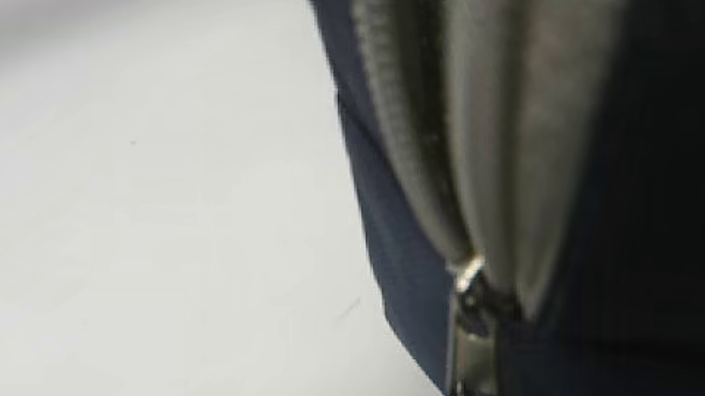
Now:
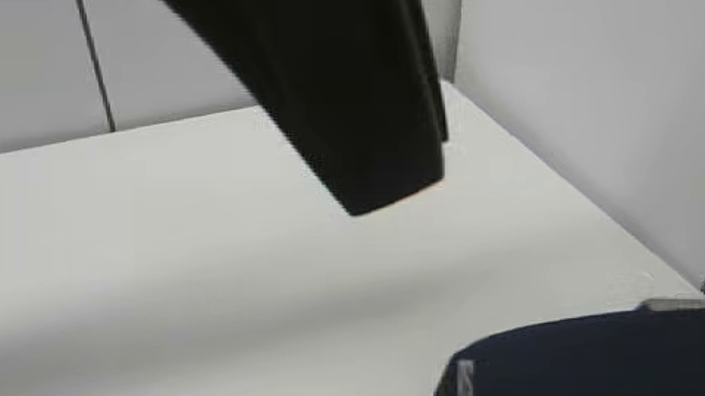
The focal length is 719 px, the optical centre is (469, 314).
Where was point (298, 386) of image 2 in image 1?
[204, 16]
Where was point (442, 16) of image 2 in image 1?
out of view
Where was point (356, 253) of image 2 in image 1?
out of view
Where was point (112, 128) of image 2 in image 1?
out of view
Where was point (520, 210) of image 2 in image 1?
out of view
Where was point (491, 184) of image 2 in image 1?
out of view
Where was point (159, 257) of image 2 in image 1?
out of view
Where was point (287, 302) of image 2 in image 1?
out of view
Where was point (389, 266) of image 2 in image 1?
out of view
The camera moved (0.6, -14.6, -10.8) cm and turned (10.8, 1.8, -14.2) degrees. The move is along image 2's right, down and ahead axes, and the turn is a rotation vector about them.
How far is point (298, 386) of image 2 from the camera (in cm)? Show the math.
In image 1: (204, 16)
Lens distortion: small
Without the rotation = (204, 16) rotated by (-10.8, -1.8, 14.2) degrees = (257, 107)
Disparity in y = 107 - 386 = -279 px
Pixels from centre = 107 - 314 = -207 px
Depth = (focal length * move down - pixels from centre * move ahead) / disparity = (719 * (-14.6) - (-207) * (-10.8)) / (-279) = (-10497.4 - 2235.6) / (-279) = -12733 / (-279) = 45.6 cm
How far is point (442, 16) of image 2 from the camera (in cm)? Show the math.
In image 1: out of view, so can't triangulate
Depth by eye ~ 78.2 cm
